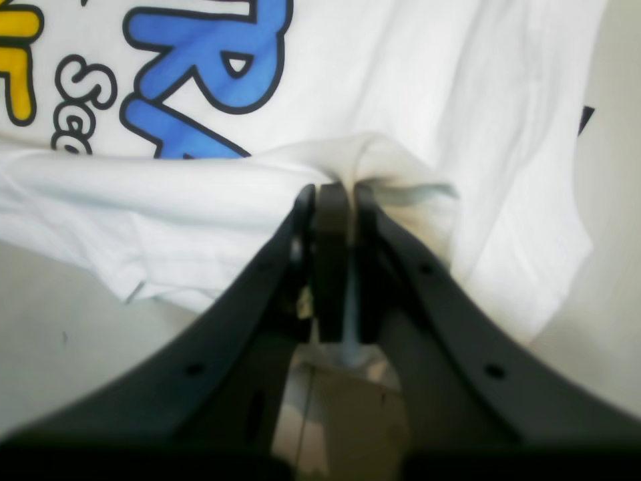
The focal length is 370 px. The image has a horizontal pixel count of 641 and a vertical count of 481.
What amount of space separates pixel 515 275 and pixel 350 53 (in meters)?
0.112

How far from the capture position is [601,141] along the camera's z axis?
14.9 cm

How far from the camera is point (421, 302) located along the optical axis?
0.073 meters

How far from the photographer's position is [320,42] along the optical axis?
0.158 m

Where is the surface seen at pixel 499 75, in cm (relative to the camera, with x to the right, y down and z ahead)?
(6.6, -6.1, 13.1)

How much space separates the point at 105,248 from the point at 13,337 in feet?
0.367

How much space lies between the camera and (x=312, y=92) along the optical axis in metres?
0.155

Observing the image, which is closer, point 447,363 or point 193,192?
point 447,363

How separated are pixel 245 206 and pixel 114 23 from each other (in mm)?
115

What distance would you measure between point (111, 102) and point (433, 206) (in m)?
0.159

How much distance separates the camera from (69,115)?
0.187 metres

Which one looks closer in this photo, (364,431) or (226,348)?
(226,348)

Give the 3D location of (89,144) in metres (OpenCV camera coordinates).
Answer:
(-0.112, -0.047, 0.186)

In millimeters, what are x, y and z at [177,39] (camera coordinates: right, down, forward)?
(-65, -92, 171)

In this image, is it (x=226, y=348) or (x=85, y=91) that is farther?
(x=85, y=91)

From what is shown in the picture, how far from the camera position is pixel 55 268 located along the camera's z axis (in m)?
0.205

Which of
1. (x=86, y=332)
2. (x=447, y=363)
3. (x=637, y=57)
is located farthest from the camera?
(x=86, y=332)

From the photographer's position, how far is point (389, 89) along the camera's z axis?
0.140m

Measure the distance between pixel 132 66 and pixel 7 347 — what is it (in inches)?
6.95

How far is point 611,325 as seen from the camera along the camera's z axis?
0.157m

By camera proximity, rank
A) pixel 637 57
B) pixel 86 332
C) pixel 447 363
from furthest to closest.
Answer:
pixel 86 332, pixel 637 57, pixel 447 363

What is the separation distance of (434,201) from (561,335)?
9.4cm

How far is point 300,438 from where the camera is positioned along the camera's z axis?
190 millimetres
